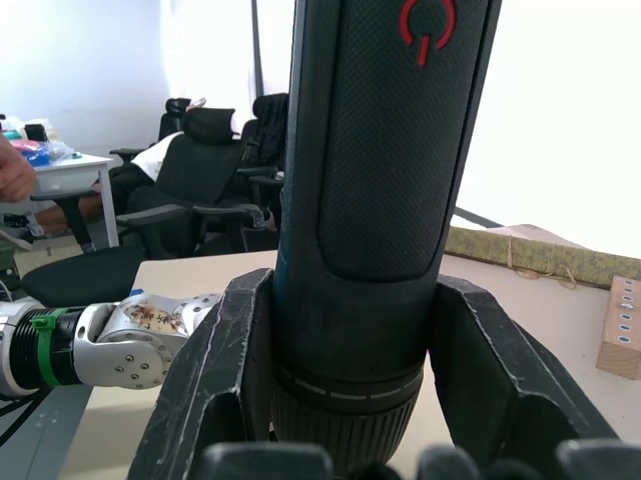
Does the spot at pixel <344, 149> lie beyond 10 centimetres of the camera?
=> No.
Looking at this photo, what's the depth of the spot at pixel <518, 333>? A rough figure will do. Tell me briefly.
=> The camera is separated from the spot at pixel <518, 333> by 7 centimetres.
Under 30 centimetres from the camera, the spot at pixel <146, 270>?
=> No.
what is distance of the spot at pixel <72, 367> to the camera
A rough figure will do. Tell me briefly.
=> Looking through the camera, the spot at pixel <72, 367> is about 28 centimetres away.
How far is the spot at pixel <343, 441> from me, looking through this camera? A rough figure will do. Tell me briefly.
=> Measured from the camera, the spot at pixel <343, 441> is 9 centimetres away.
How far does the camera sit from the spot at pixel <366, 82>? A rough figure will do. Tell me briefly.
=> In camera coordinates, the spot at pixel <366, 82> has a depth of 6 centimetres.
